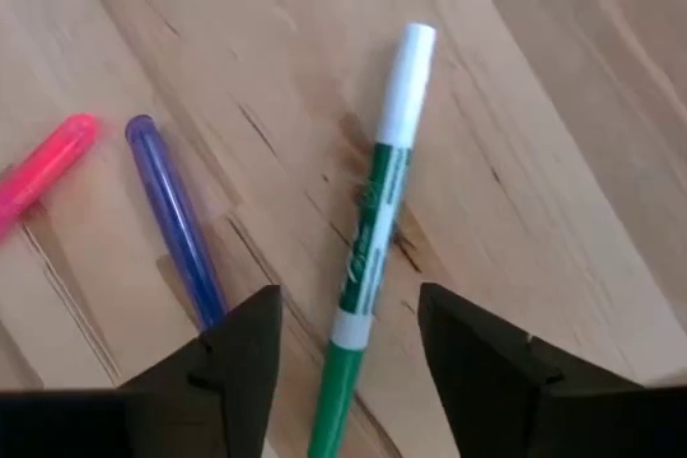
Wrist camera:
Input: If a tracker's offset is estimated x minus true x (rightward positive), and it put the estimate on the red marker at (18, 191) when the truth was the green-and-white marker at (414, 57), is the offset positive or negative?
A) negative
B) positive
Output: A) negative
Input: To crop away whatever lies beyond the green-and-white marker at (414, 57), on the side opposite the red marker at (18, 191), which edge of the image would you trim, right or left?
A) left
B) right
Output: B) right
